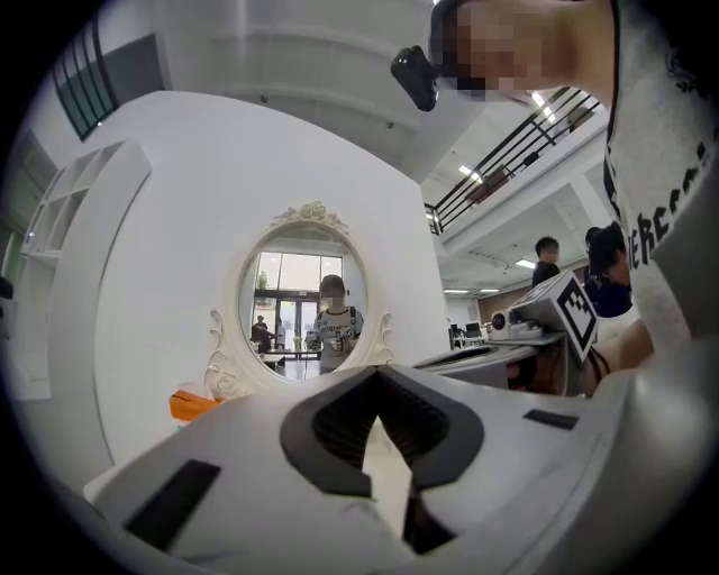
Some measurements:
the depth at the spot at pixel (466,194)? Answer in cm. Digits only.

275.1

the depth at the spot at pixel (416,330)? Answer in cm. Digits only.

65.6

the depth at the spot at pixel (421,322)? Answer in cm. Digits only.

68.1

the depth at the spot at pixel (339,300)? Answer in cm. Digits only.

61.8

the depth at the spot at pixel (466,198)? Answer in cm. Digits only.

266.4

